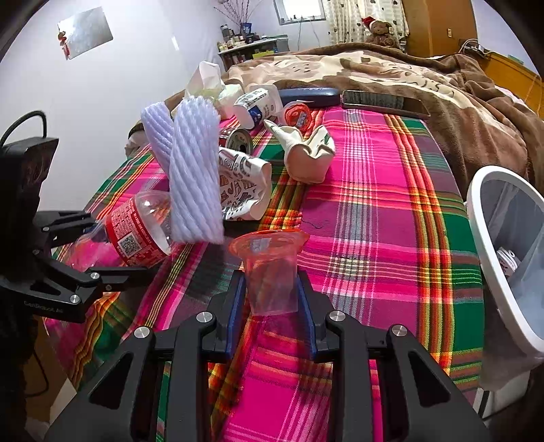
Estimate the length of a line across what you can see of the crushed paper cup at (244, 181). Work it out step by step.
True span: about 5.4 cm
Endpoints: (244, 153), (245, 220)
Span in the image = sqrt((245 - 244)^2 + (220 - 153)^2) = 67 px
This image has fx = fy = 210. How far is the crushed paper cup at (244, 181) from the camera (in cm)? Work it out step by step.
Distance from the camera = focal length * true span / span in the image = 210 * 5.4 / 67 = 16.9 cm
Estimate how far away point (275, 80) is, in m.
0.691
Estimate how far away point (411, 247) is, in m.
0.124
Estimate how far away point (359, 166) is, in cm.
18.9
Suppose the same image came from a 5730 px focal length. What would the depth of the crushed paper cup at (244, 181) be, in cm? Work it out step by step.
Distance from the camera = focal length * true span / span in the image = 5730 * 5.4 / 67 = 461.8 cm
